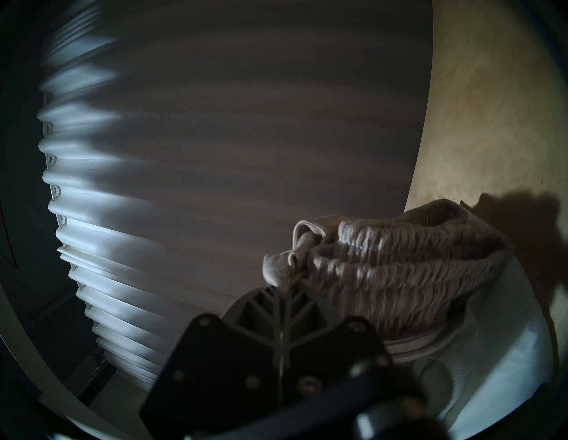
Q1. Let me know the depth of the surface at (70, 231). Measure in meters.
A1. The camera is 1.372 m from the surface at (70, 231).

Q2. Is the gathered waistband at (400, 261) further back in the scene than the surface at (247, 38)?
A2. no

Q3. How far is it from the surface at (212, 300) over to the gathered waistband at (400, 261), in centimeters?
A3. Best guess: 125.8 cm.

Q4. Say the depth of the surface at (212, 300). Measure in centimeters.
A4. That's 120.4 cm.

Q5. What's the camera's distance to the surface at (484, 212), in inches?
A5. Roughly 6.3 in.

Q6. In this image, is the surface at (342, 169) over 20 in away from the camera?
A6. yes

